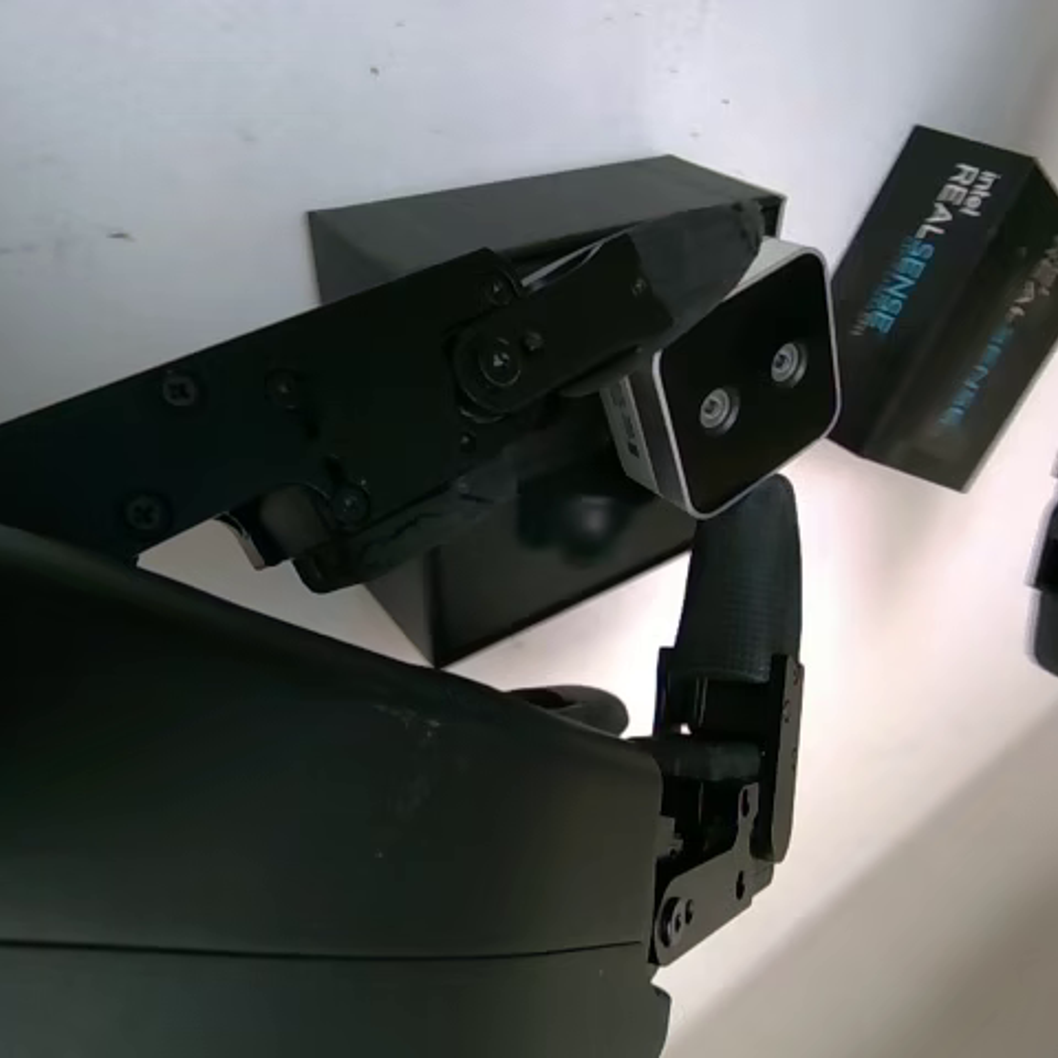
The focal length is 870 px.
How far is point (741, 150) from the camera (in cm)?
21.6
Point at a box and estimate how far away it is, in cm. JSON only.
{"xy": [970, 265], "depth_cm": 23.8}
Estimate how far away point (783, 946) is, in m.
0.71
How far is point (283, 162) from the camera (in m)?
0.15
